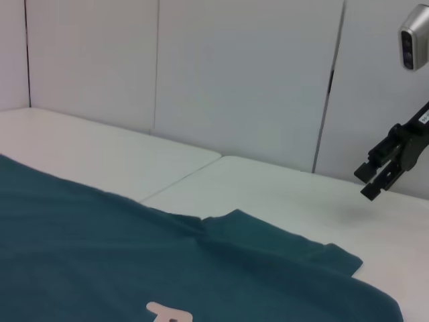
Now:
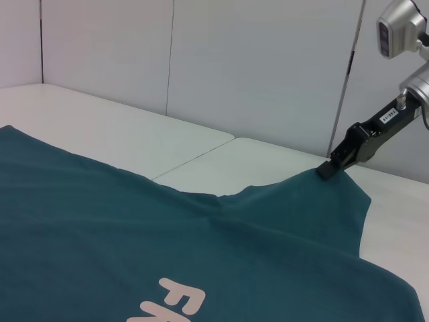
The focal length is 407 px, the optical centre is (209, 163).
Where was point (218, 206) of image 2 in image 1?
[202, 228]
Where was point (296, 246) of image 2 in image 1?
[281, 264]
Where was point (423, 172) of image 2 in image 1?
[405, 185]
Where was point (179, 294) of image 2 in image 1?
[166, 317]
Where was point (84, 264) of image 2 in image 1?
[73, 291]
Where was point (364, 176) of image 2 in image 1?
[348, 190]
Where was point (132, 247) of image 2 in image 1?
[120, 272]
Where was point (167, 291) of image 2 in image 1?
[155, 315]
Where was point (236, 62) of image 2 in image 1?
[220, 82]
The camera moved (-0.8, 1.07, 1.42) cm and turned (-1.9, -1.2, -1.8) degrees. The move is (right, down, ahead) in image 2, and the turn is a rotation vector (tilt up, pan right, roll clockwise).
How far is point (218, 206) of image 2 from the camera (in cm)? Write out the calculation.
Same point in image 1: (202, 228)
Lens distortion: small
Without the rotation = (202, 228) rotated by (1.9, 1.2, 1.8) degrees = (209, 214)
Parallax in x = 209 - 218 = -9 px, too small to triangulate
Estimated depth ≈ 54.0 cm
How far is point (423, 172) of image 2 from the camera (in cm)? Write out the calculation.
Same point in image 1: (405, 185)
Lens distortion: small
Without the rotation = (405, 185) rotated by (1.9, 1.2, 1.8) degrees = (415, 178)
Parallax in x = 415 - 423 = -8 px, too small to triangulate
Estimated depth ≈ 74.9 cm
